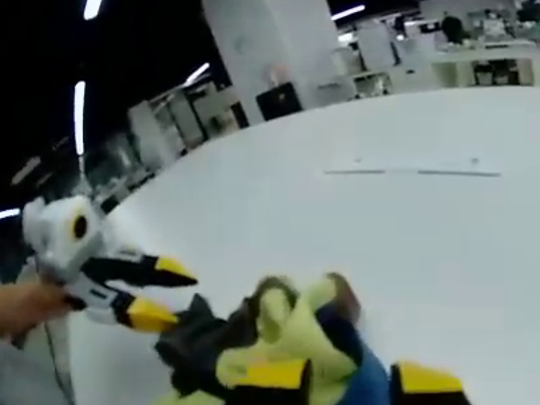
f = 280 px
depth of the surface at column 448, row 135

approximately 414 millimetres

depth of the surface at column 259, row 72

approximately 2827 millimetres

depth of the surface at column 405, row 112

approximately 635 millimetres

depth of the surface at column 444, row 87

approximately 1865 millimetres

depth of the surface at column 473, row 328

approximately 138 millimetres

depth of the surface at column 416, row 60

approximately 1820 millimetres

